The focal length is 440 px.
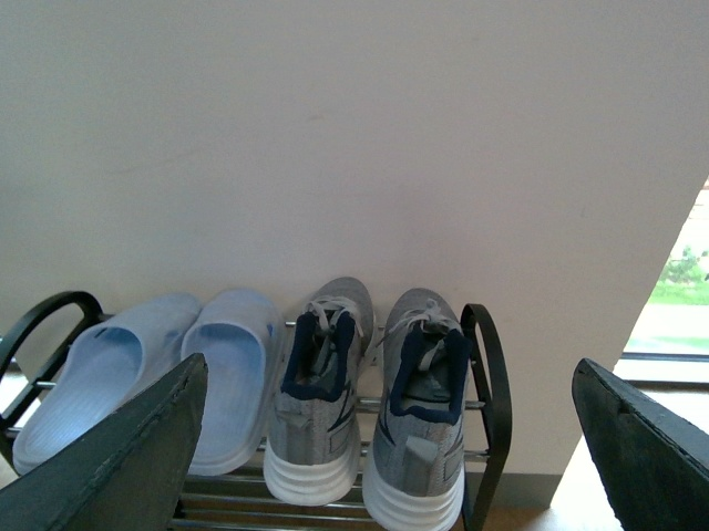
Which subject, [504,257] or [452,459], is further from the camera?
[504,257]

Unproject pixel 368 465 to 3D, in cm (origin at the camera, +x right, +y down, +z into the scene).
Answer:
(1.1, 15.5, 35.0)

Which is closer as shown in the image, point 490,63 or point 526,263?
point 490,63

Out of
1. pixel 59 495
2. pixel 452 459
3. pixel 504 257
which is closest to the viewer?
pixel 59 495

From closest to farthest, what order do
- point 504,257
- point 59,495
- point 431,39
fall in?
point 59,495 → point 431,39 → point 504,257

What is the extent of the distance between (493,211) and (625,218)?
15.2cm

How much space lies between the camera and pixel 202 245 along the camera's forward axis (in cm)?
53.4

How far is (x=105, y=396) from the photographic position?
0.405 meters

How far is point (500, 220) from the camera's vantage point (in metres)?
0.498

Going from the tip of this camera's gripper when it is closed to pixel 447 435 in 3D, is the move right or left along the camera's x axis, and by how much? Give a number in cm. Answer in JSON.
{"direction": "right", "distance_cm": 5.7}

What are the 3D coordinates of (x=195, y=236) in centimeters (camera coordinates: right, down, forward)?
(-19.1, -4.2, 52.8)

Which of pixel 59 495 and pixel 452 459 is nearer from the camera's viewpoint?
pixel 59 495

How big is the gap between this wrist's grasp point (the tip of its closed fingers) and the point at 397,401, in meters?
0.238

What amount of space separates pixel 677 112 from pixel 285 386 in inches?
18.32

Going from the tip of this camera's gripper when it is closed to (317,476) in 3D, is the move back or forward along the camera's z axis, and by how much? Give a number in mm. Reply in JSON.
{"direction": "forward", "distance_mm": 238}

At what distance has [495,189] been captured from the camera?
0.481 metres

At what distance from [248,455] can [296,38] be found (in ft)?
1.237

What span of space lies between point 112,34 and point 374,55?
252 millimetres

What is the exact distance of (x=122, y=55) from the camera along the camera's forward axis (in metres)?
0.427

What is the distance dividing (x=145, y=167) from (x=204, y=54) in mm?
142

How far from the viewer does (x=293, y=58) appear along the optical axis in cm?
42.2

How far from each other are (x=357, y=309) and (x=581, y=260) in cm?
28.4

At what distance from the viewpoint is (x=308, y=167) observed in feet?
1.568

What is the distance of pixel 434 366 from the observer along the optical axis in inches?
13.80

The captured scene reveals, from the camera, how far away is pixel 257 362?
1.427 ft

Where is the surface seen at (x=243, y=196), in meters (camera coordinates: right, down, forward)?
(-0.126, -0.085, 0.499)

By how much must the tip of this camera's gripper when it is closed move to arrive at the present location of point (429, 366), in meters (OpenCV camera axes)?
(0.051, 0.054, 0.251)
